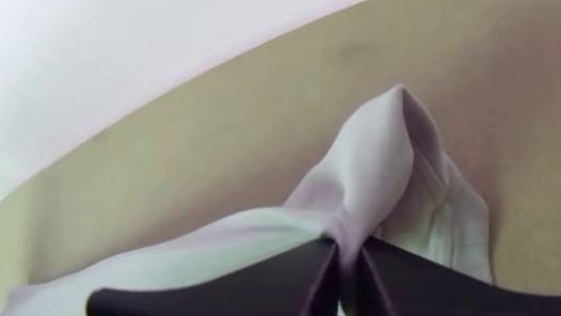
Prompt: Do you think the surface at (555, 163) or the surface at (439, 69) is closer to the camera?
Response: surface at (555, 163)

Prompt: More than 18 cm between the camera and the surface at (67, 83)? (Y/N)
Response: Y

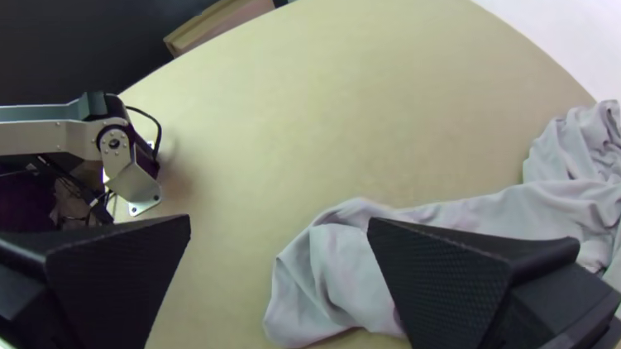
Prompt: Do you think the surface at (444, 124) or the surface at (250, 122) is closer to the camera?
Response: surface at (444, 124)

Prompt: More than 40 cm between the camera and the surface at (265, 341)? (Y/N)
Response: N

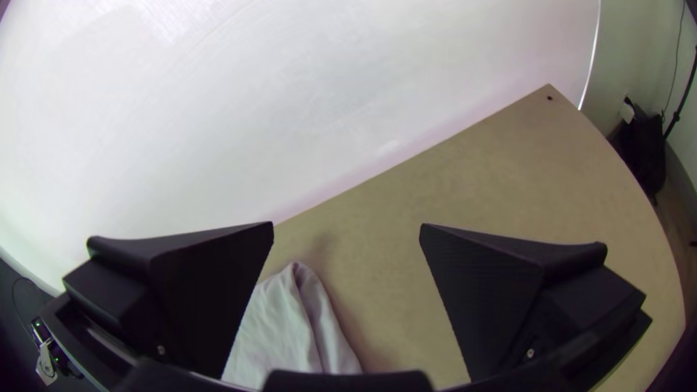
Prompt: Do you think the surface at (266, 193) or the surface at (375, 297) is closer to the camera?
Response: surface at (375, 297)

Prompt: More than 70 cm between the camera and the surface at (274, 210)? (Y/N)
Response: N

